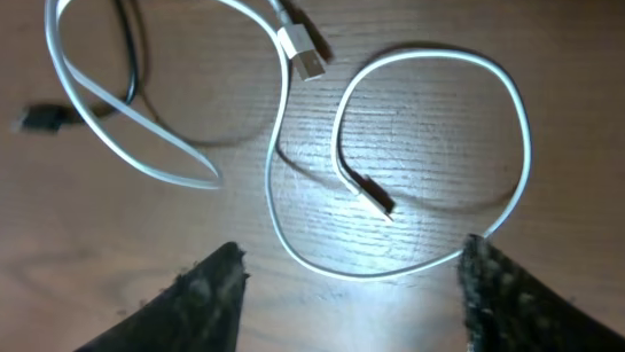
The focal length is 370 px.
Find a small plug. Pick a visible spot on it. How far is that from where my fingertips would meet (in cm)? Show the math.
Where the fingertips would meet: at (342, 280), depth ≈ 9.5 cm
Small plug: at (294, 37), depth ≈ 17.1 cm
Ahead = object depth − fingertip depth = 17.1 − 9.5 = 7.6 cm
Right of the fingertips ≈ -2.2 cm
Down from the fingertips ≈ -8.4 cm
Distance = √(ahead² + right² + down²) = √(7.6² + (-2.2)² + (-8.4)²) = 11.5 cm
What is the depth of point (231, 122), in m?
0.205
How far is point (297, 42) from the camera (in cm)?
17.2
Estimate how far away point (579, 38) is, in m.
0.152
